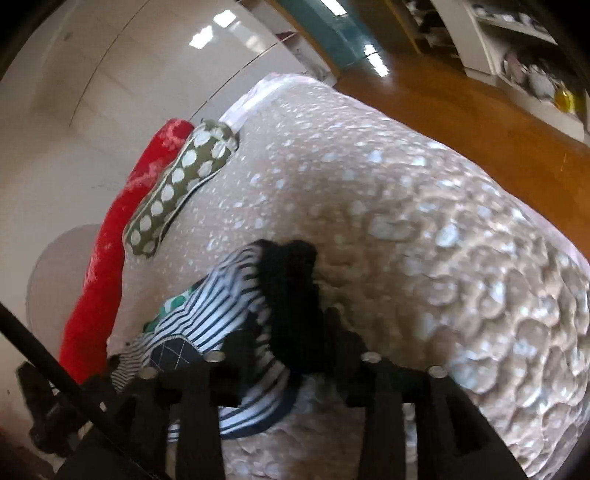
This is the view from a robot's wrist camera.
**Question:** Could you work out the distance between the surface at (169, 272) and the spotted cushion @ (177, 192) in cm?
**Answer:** 21.2cm

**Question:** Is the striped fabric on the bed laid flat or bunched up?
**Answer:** Bunched up

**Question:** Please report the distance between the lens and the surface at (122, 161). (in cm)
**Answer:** 184.8cm

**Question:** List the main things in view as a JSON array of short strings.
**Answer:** ["bed with a quilted cover", "cushions", "bundle of clothing or cloth", "black gripper", "floor", "shelves with items", "cabinet or wardrobe doors"]

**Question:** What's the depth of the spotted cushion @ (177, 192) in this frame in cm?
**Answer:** 45.5cm

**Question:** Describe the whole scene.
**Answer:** A wrist or hand-held camera looks down over a bed with a pale, bumpy quilted cover, with a black gripper at the bottom of the view. A bundle of striped and black fabric lies near the gripper, and a green cushion with pale spots and a long red one sit along the side of the bed. Beyond the bed are a shiny brown floor, open shelves holding small items and glossy pale panels.

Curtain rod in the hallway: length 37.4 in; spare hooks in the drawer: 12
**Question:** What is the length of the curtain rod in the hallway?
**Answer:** 37.4 in

